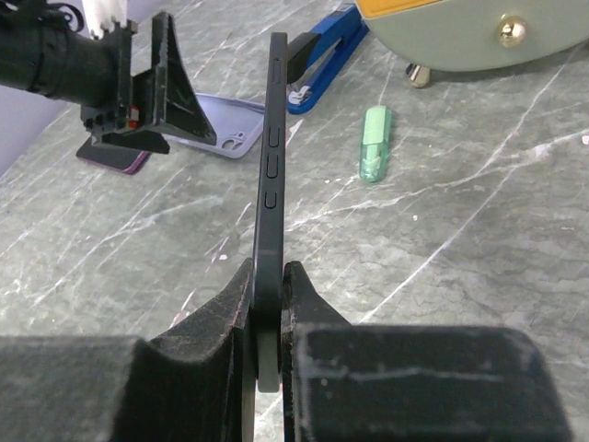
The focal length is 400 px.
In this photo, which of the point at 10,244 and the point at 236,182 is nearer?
the point at 236,182

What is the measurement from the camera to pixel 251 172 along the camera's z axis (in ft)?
1.400

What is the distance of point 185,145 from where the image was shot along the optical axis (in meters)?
0.501

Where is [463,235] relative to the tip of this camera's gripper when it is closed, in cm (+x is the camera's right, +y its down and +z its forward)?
(13.4, -0.7, 15.3)

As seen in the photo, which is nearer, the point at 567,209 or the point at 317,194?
the point at 567,209

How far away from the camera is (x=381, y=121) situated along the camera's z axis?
37.7cm

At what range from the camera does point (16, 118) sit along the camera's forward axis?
67.1cm

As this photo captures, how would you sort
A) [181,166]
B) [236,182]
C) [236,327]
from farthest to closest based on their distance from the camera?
[181,166] → [236,182] → [236,327]

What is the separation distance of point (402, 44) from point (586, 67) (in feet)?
0.515

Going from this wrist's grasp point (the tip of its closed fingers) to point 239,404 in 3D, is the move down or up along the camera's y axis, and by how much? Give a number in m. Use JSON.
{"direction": "down", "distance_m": 0.022}

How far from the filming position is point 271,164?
0.404ft

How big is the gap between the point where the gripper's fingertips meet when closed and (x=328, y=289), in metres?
0.178

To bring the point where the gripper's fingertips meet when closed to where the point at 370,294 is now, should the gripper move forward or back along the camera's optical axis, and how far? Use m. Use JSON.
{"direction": "forward", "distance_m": 0.156}

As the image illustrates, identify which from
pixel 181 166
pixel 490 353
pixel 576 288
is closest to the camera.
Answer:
pixel 490 353

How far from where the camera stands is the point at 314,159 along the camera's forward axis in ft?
1.320

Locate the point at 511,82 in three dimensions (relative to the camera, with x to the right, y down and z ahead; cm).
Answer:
(19.7, -12.6, 36.0)

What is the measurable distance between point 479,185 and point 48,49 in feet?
1.146

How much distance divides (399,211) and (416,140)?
77 millimetres

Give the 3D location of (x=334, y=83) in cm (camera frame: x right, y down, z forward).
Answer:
(4.5, -15.6, 45.3)

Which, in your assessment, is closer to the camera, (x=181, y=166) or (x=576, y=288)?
(x=576, y=288)

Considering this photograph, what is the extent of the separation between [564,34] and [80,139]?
0.624 m

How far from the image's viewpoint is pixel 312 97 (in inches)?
17.42

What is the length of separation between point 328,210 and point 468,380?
332mm

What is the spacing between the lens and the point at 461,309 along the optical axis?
27.4 cm

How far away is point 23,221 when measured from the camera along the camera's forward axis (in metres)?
0.553

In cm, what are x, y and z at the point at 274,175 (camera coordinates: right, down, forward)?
(-0.6, -1.4, 12.0)

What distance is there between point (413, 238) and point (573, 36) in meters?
0.205
